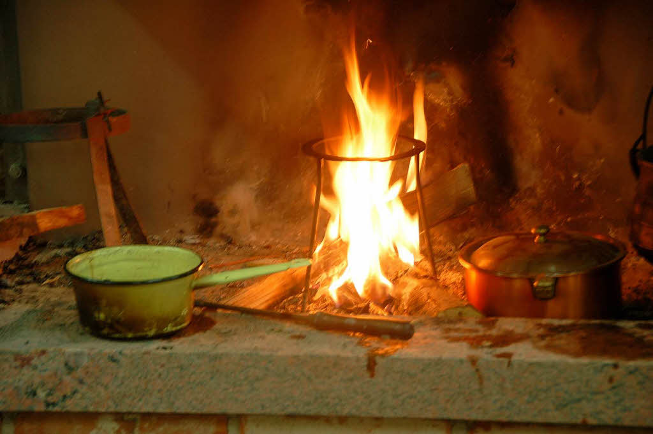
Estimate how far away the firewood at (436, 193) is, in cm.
310.4
